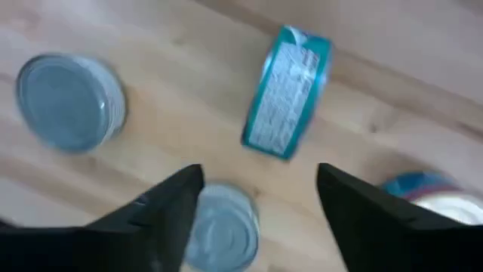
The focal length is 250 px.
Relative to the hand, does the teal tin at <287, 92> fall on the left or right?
Right.

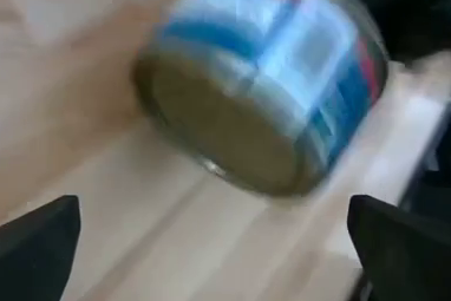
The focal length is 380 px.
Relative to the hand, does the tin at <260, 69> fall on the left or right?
Right.

